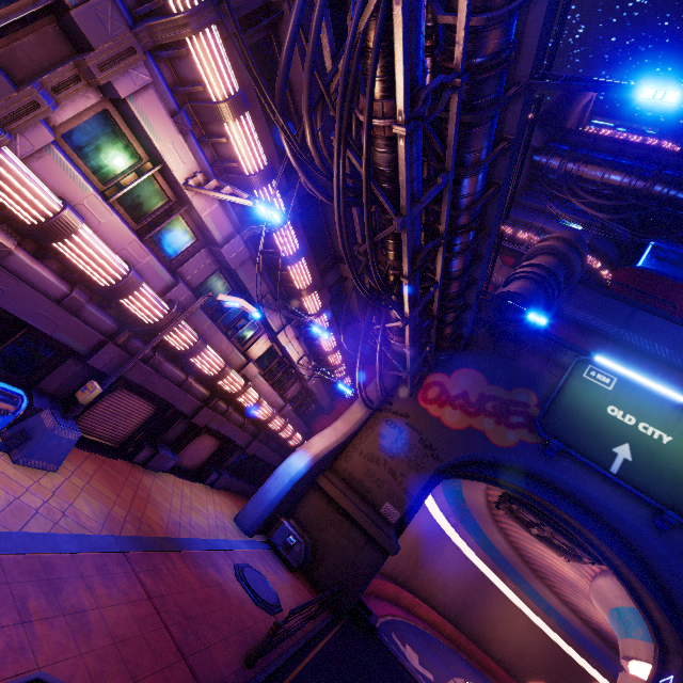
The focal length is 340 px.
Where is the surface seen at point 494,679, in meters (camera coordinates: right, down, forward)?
(17.11, 37.74, 38.16)

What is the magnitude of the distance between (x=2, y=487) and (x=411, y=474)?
16466 millimetres

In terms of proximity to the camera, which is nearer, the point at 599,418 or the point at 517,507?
the point at 599,418

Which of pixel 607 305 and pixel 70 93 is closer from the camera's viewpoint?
pixel 70 93

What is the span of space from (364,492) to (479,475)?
7.34 metres

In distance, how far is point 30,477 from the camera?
7566mm

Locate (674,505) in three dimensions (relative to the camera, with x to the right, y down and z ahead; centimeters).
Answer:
(1507, 740, 1543)

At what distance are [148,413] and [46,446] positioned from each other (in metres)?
4.41

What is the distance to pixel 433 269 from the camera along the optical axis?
47.0 feet

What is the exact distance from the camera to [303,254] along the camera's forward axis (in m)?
12.5

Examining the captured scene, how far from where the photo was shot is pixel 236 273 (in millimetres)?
11477

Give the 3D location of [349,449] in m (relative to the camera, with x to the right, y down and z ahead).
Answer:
(0.47, 6.31, 19.91)

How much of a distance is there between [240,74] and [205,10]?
166 cm

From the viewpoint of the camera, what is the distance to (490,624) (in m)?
39.6

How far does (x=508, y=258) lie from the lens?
27.3 m

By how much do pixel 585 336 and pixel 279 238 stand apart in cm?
2198

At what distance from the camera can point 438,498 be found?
28.5m

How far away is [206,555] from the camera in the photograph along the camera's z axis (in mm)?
10789

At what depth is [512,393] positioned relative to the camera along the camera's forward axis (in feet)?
65.2

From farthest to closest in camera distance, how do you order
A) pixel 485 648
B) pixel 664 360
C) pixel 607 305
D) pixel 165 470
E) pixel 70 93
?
pixel 485 648 > pixel 607 305 > pixel 664 360 > pixel 165 470 > pixel 70 93

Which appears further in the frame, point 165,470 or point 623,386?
point 623,386

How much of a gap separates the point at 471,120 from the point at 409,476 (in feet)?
53.5

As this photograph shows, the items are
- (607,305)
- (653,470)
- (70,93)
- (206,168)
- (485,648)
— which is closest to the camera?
(70,93)
